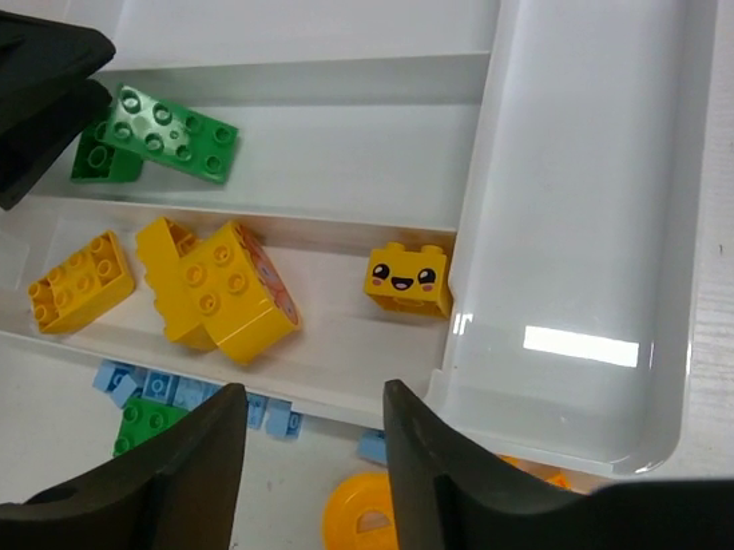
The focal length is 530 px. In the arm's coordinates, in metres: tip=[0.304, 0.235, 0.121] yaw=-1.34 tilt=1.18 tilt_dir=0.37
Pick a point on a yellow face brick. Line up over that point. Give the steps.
Yellow face brick: at (405, 281)
Spot straight below the gripper: (372, 414)
Offset right in the image ≈ 0.015 m
Offset up in the image ≈ 0.052 m
Image right, in the arm's axes = (cos(yaw), sin(yaw)) = (cos(-1.34), sin(-1.34)) = (0.229, -0.973)
Image up, in the arm's axes = (-sin(yaw), cos(yaw)) = (0.973, 0.229)
Move = offset right × image right + offset up × image up = 0.015 × (0.229, -0.973) + 0.052 × (0.973, 0.229) = (0.054, -0.003) m
Goal = tip + move = (0.304, 0.235) + (0.054, -0.003) = (0.358, 0.232) m
Length of the move = √(0.054² + (-0.003)²) = 0.054 m
Already lined up (within 0.02 m)? 0.054 ≥ 0.02, so no
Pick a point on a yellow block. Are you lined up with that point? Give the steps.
Yellow block: at (91, 281)
Spot straight below the gripper: (372, 414)
Offset right in the image ≈ -0.157 m
Offset up in the image ≈ 0.080 m
Image right, in the arm's axes = (cos(yaw), sin(yaw)) = (cos(-1.34), sin(-1.34)) = (0.229, -0.973)
Image up, in the arm's axes = (-sin(yaw), cos(yaw)) = (0.973, 0.229)
Move = offset right × image right + offset up × image up = -0.157 × (0.229, -0.973) + 0.080 × (0.973, 0.229) = (0.042, 0.171) m
Goal = tip + move = (0.304, 0.235) + (0.042, 0.171) = (0.346, 0.406) m
Length of the move = √(0.042² + 0.171²) = 0.176 m
Lined up (within 0.02 m)? 0.176 ≥ 0.02, so no
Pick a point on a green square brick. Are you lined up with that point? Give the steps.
Green square brick: at (99, 163)
Spot straight below the gripper: (372, 414)
Offset right in the image ≈ -0.163 m
Offset up in the image ≈ 0.154 m
Image right, in the arm's axes = (cos(yaw), sin(yaw)) = (cos(-1.34), sin(-1.34)) = (0.229, -0.973)
Image up, in the arm's axes = (-sin(yaw), cos(yaw)) = (0.973, 0.229)
Move = offset right × image right + offset up × image up = -0.163 × (0.229, -0.973) + 0.154 × (0.973, 0.229) = (0.113, 0.194) m
Goal = tip + move = (0.304, 0.235) + (0.113, 0.194) = (0.417, 0.429) m
Length of the move = √(0.113² + 0.194²) = 0.225 m
Lined up (within 0.02 m)? 0.225 ≥ 0.02, so no
